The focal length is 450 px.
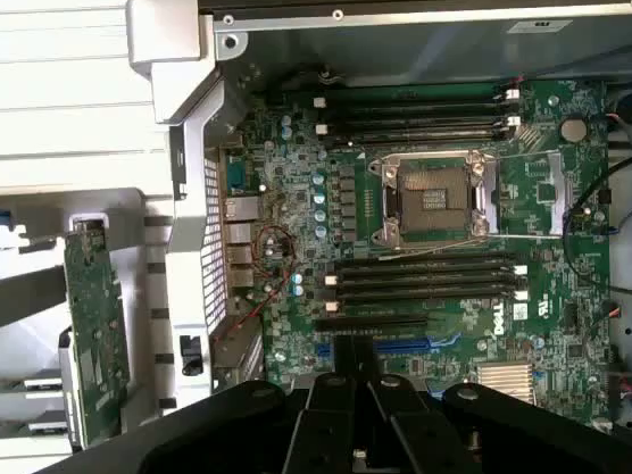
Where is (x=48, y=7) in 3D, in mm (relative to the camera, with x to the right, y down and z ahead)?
(-222, -191, 366)

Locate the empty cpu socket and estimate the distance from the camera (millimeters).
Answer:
(438, 192), 355 millimeters

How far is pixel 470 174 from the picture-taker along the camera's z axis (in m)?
0.354

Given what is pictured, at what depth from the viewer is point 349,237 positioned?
13.93 inches

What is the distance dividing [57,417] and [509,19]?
1.396 ft

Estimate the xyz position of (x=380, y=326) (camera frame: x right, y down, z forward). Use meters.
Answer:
(0.052, 0.073, 0.364)

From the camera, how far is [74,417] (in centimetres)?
30.2

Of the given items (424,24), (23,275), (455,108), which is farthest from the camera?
(455,108)

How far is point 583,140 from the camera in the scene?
1.167 ft

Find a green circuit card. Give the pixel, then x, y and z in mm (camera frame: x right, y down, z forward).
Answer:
(97, 330), at (-159, 68, 324)

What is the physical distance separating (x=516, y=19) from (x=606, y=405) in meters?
0.329

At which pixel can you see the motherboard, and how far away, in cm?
[432, 283], 36.1 cm

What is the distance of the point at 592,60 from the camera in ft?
1.010

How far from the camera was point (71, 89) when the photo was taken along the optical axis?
36.9cm

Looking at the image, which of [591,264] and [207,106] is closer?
[207,106]

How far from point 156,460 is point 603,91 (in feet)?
1.345

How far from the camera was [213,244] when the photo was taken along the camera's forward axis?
25.9 centimetres

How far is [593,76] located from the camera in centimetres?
34.8

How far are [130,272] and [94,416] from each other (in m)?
0.115

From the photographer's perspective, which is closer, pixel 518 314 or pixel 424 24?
pixel 424 24
